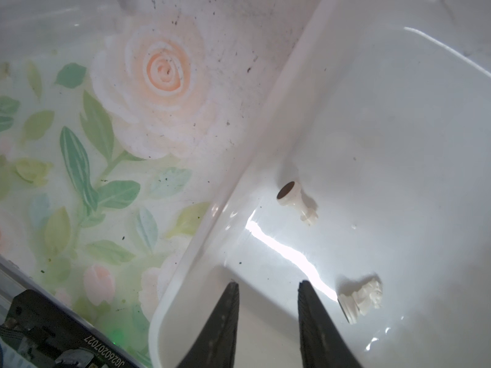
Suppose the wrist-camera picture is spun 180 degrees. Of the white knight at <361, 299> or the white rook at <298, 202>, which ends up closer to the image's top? the white knight
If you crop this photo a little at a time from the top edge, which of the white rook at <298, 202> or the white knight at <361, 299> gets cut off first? the white rook
